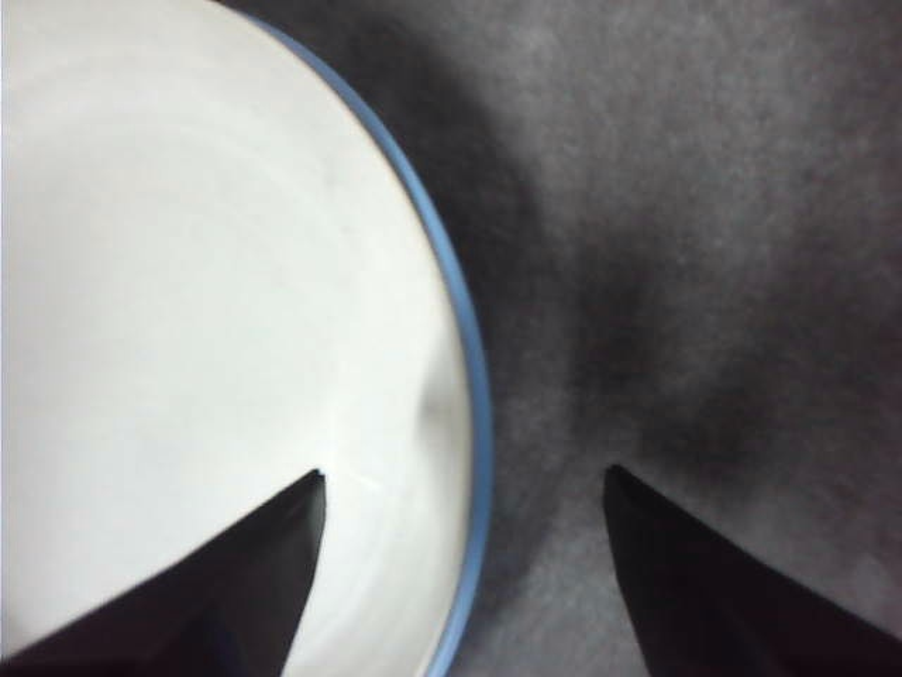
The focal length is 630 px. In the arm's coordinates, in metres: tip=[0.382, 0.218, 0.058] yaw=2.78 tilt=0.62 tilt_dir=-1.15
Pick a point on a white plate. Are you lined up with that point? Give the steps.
White plate: at (199, 312)
Where the gripper would land if lowered straight down: (482, 483)
Error right in the picture ≈ -0.078 m
Error up in the picture ≈ 0.038 m
Picture right, in the arm's axes = (cos(yaw), sin(yaw)) = (cos(2.78), sin(2.78)) = (-0.935, 0.354)
Picture up, in the arm's axes = (-sin(yaw), cos(yaw)) = (-0.354, -0.935)
Move = error right × picture right + error up × picture up = -0.078 × (-0.935, 0.354) + 0.038 × (-0.354, -0.935) = (0.059, -0.063) m
Target = tip + move = (0.382, 0.218) + (0.059, -0.063) = (0.441, 0.155) m
Length of the move = √(0.059² + (-0.063)²) = 0.086 m
Lined up (within 0.02 m)? 0.086 ≥ 0.02, so no
